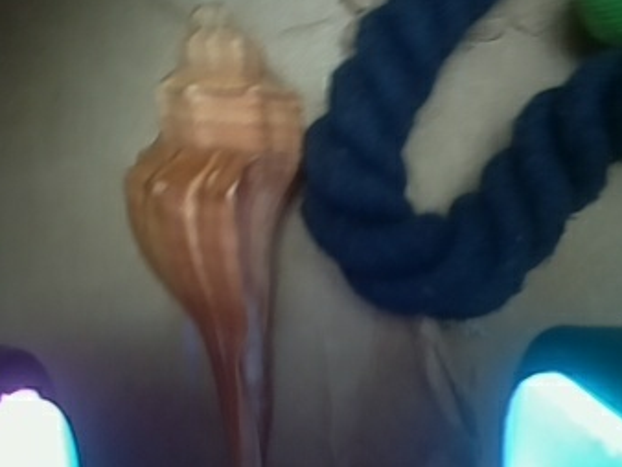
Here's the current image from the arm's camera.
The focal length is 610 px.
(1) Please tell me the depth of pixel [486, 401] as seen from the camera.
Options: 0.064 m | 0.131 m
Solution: 0.131 m
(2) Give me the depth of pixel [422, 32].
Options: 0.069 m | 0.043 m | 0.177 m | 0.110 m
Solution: 0.110 m
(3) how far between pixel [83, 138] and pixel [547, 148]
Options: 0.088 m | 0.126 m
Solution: 0.088 m
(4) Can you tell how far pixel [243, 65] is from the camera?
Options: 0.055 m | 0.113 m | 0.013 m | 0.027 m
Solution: 0.113 m
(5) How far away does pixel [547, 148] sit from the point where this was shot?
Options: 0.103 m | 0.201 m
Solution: 0.103 m
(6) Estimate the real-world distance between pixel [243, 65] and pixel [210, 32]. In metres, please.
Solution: 0.011 m
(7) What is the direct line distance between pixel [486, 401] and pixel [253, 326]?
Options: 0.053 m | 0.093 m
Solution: 0.053 m
